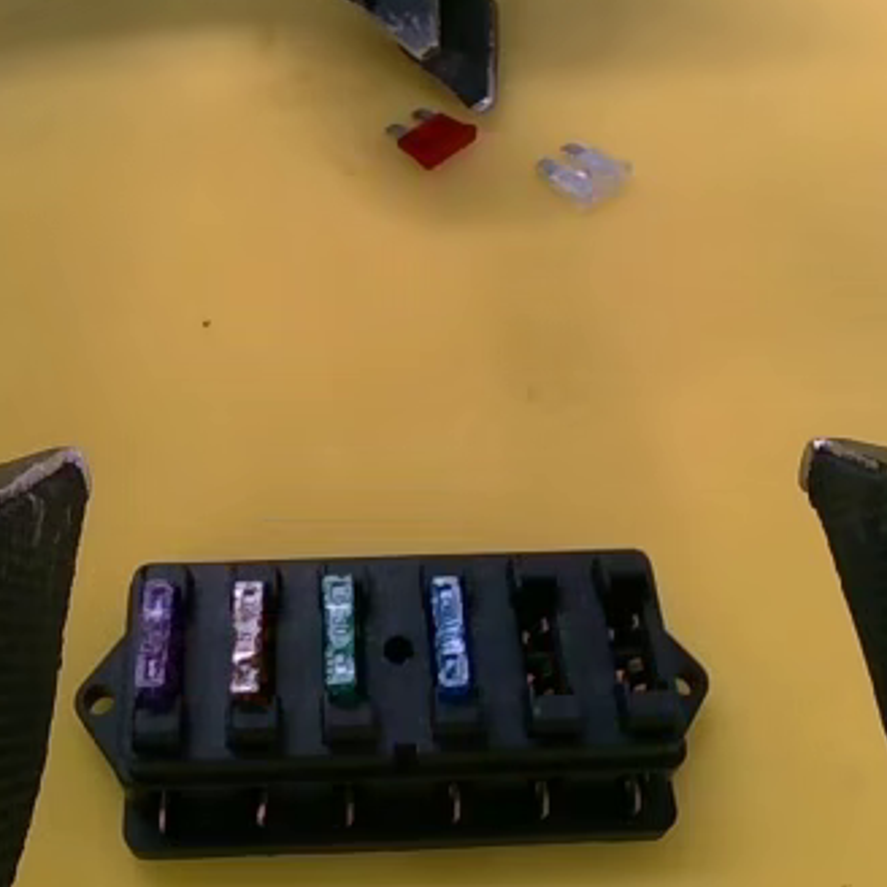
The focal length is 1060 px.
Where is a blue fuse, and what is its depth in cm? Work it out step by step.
Location: (452, 669)
Opposite edges: (445, 576), (456, 703)
Size in the image = sqrt((456 - 445)^2 + (703 - 576)^2) = 127 px
Actual size ≈ 2.3 cm
Depth = focal length * actual size / size in the image = 1060 * 2.3 / 127 = 19.2 cm
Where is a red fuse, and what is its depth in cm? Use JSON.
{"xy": [436, 136], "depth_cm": 27.9}
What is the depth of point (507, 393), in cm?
23.7
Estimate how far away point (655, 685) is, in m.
0.177
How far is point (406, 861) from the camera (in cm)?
18.5
